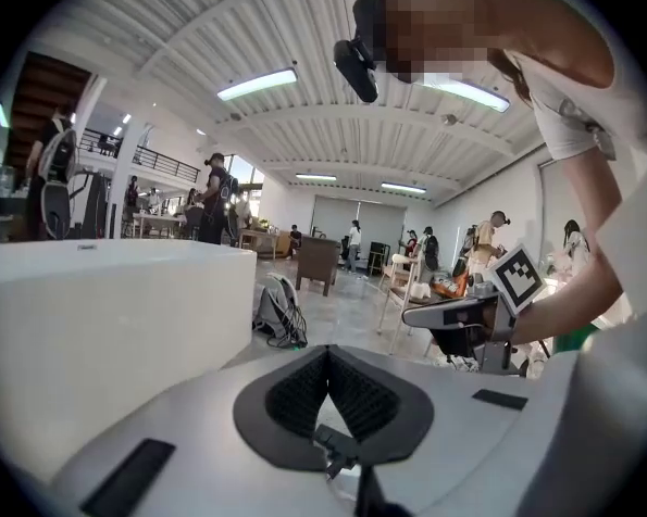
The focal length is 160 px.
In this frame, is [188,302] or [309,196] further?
[309,196]

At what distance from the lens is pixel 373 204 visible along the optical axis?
4.68m

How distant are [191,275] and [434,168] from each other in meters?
4.68

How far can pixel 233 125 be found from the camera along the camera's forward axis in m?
2.43

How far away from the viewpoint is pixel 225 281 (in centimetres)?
66.6

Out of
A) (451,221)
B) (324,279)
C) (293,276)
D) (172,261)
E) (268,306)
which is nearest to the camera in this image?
(172,261)

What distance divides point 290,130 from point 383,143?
188.2 cm

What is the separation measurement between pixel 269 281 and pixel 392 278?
0.99 meters

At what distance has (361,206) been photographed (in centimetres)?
474.1

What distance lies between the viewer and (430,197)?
438.3cm

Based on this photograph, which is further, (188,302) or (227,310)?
(227,310)

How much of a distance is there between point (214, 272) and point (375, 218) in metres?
4.73

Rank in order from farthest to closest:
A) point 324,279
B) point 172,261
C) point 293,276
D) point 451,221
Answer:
point 451,221
point 293,276
point 324,279
point 172,261

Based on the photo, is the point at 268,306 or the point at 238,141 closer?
the point at 268,306

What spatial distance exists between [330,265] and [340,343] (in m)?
1.16

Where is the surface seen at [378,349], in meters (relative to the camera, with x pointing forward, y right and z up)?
(1.070, 0.407, -0.664)

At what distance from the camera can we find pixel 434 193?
165.30 inches

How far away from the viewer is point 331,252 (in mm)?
2117

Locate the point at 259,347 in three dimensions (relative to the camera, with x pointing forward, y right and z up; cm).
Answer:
(90.3, -40.0, -54.8)

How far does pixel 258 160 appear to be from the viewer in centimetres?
402.2

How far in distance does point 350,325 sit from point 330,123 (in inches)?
129.30

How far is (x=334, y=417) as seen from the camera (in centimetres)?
51.0

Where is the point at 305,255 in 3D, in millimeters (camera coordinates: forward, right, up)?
(2168, -246, 37)
